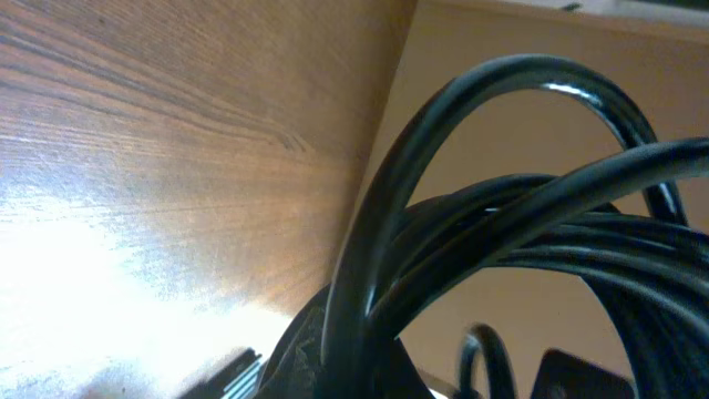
the spot at pixel [365, 91] to the spot at pixel [393, 381] depth separation = 23.7 inches
the spot at pixel [297, 105] to the spot at pixel [448, 119] depth separation = 14.6 inches
the spot at pixel [181, 115] to the spot at pixel [666, 156] depth separation = 7.9 inches
measured depth of the spot at pixel [562, 243] = 3.6 inches
straight-line distance the spot at pixel [365, 91] to the spot at pixel [666, 156] = 24.5 inches
Euclidean distance the spot at pixel [448, 119] to the spot at pixel [393, 381] = 2.0 inches
